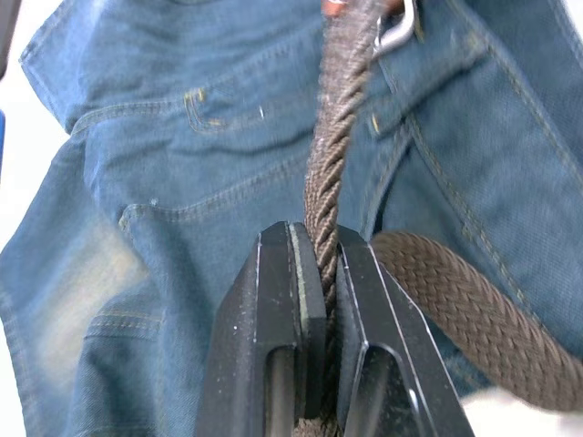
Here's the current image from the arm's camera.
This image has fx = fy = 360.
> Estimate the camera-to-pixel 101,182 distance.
22 centimeters
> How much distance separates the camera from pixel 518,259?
15 centimeters
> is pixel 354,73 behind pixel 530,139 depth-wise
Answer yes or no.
no
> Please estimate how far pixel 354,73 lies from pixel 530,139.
12 centimeters
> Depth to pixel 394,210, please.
18 centimeters
